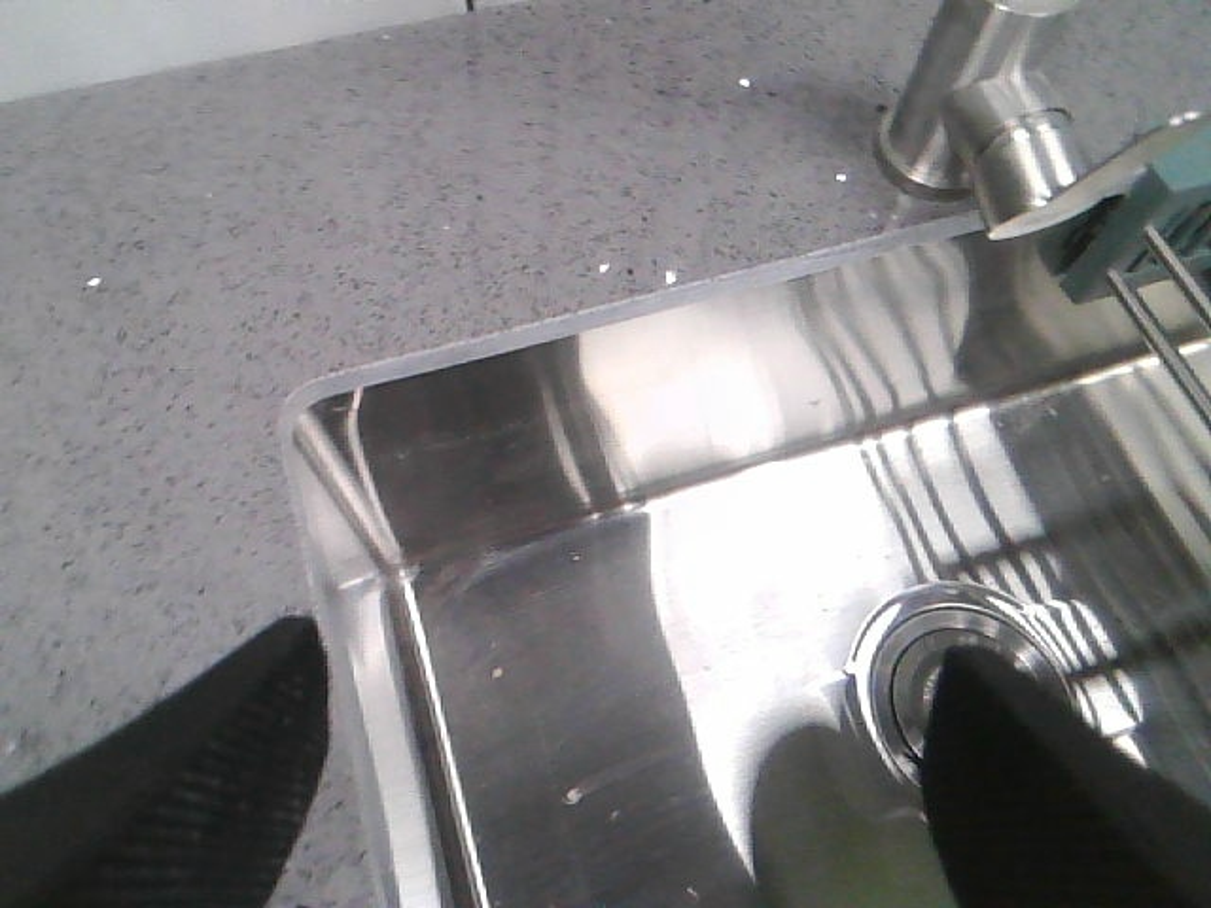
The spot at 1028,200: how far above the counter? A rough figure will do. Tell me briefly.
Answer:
It's 4 centimetres up.
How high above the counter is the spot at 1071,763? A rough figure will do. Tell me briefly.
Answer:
It's 22 centimetres up.
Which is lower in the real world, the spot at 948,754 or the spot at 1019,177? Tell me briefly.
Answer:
The spot at 1019,177 is lower.
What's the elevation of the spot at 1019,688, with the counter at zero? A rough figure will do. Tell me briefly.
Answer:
It's 21 centimetres up.
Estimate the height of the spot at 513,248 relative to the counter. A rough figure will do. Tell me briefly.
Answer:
It's 0 centimetres up.
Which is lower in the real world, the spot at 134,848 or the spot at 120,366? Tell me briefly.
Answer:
The spot at 120,366 is lower.
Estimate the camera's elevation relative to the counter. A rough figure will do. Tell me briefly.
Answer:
The camera is at 31 centimetres.
